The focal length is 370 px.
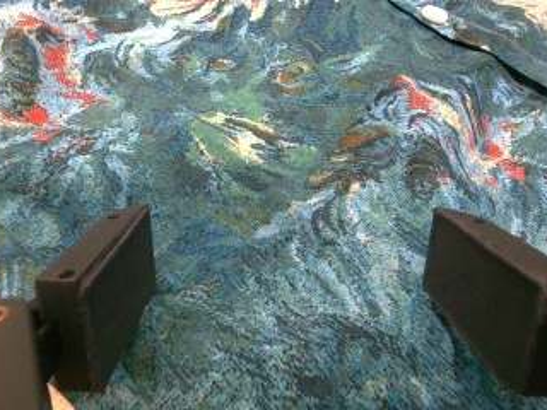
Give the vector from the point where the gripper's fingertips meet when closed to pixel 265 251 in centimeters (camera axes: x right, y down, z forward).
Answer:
(-0.8, 0.7, -0.9)

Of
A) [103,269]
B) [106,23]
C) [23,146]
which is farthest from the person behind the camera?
[106,23]

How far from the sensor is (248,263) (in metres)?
0.102

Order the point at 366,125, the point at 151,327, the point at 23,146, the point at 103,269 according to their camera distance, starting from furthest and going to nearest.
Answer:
the point at 366,125 > the point at 23,146 > the point at 151,327 > the point at 103,269

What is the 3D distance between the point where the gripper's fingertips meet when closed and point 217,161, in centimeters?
3.2

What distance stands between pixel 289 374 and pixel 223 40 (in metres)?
0.138

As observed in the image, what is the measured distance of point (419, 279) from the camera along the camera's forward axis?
0.099 metres

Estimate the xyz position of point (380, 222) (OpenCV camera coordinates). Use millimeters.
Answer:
(30, 5, 106)

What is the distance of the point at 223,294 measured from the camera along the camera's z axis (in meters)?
0.095

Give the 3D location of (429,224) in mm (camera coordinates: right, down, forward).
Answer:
(44, 5, 106)

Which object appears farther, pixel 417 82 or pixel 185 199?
pixel 417 82

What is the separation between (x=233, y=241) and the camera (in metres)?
0.105

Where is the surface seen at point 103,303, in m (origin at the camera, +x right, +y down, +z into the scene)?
(-0.030, 0.017, 0.064)

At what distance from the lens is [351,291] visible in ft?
0.320

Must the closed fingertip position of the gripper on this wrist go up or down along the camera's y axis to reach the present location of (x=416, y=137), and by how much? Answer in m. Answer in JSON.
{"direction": "up", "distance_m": 0.028}

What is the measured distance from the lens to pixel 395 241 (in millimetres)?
104

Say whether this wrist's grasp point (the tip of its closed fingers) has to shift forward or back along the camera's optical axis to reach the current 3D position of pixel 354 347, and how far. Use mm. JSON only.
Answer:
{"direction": "back", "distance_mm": 25}

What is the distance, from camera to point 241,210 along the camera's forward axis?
4.35 inches

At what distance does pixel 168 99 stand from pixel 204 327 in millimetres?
86

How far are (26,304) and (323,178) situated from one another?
84 mm

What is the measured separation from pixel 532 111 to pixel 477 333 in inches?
4.73

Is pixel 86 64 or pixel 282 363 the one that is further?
pixel 86 64

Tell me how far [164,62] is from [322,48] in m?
0.065

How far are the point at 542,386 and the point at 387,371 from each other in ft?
0.096

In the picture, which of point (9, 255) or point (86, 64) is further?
point (86, 64)

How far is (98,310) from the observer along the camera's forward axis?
0.063 metres

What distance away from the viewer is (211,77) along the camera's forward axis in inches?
5.76
